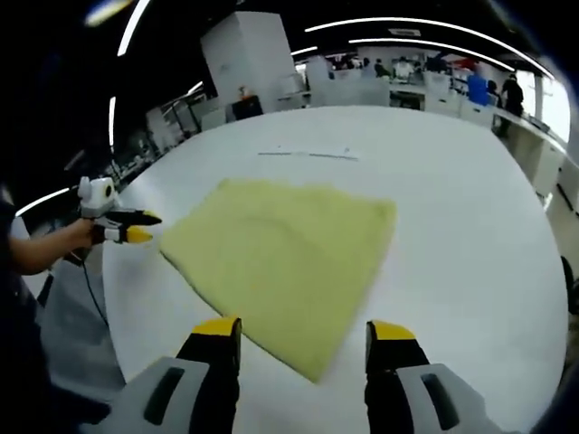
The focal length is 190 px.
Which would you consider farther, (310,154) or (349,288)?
(310,154)

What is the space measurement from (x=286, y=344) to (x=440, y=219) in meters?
0.227

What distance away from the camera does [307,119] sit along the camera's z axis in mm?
652

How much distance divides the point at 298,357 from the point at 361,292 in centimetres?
8.0

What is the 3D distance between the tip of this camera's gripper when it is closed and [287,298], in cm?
5.4

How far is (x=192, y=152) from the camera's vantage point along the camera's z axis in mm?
853

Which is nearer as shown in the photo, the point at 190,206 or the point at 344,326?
the point at 344,326

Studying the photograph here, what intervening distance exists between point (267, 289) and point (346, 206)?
14.6 cm

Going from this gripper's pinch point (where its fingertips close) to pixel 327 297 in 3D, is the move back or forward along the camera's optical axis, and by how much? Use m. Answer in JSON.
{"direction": "forward", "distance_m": 0.038}

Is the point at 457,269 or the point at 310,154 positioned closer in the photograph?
the point at 457,269

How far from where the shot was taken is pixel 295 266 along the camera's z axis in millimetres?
197

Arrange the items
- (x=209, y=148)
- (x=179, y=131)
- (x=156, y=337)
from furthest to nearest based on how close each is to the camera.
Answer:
(x=179, y=131) > (x=209, y=148) > (x=156, y=337)

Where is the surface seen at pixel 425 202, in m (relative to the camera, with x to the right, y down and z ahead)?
(0.176, -0.039, 0.222)

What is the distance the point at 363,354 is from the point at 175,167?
984 mm

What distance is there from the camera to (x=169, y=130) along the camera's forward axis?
151.82 inches

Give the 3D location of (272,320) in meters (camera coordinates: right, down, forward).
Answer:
(-0.024, 0.083, 0.165)

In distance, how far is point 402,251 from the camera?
181 millimetres

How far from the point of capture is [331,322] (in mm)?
150

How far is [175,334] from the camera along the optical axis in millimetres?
173

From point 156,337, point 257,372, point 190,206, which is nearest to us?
point 257,372

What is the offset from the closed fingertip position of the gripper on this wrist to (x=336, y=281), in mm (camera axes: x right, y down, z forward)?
(25, -8, 46)

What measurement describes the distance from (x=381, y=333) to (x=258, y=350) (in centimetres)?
11.8

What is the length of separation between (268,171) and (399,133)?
35.5 centimetres

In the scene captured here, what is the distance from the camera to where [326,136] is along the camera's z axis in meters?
0.469

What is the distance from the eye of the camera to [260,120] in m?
0.889

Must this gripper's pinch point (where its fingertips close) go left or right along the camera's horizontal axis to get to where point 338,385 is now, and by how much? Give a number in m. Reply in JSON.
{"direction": "right", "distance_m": 0.020}

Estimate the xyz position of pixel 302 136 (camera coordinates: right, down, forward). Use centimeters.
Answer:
(1.1, -27.7, 50.9)
